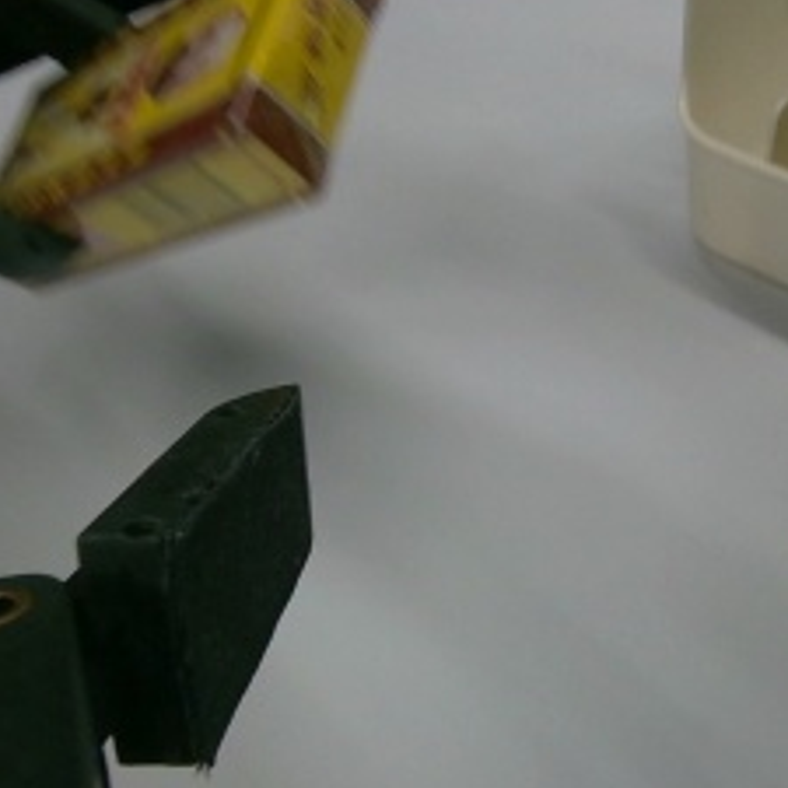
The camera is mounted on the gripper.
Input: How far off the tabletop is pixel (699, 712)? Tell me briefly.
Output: Its height is 0.0 cm.
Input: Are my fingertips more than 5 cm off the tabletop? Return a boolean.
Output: True
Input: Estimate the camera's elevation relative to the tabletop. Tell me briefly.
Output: The camera is at 18.4 cm.
